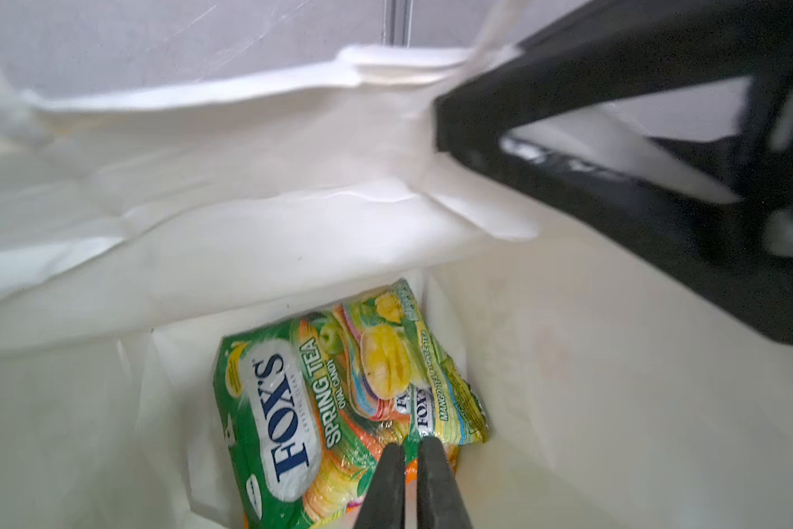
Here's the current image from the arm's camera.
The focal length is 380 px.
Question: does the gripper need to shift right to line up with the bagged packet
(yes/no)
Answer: No

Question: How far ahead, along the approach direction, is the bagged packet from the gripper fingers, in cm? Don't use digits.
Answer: Twelve centimetres

